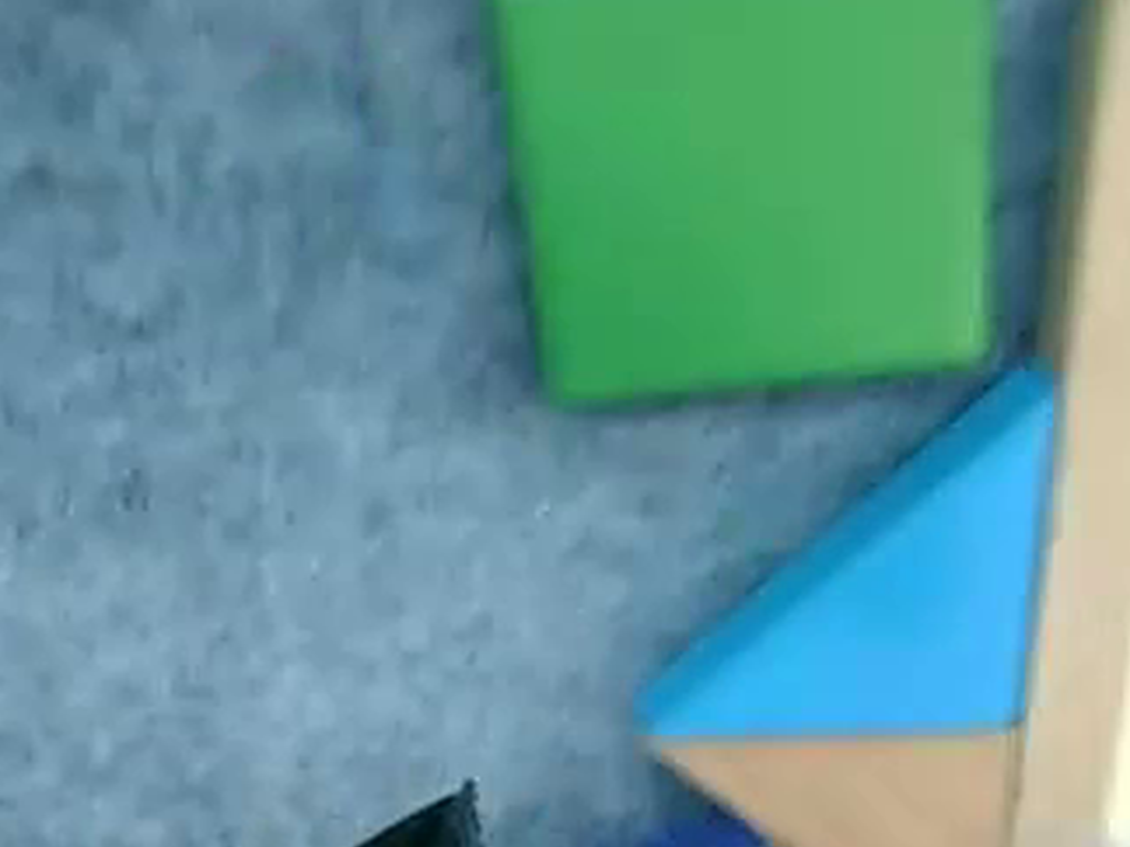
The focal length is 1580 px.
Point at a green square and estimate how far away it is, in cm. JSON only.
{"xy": [743, 106], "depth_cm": 11.2}
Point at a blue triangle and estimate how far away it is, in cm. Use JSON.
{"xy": [893, 628], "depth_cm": 13.7}
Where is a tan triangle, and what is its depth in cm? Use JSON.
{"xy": [900, 820], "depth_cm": 14.8}
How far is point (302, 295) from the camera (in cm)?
12.9
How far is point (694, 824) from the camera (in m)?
0.158
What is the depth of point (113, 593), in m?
0.143
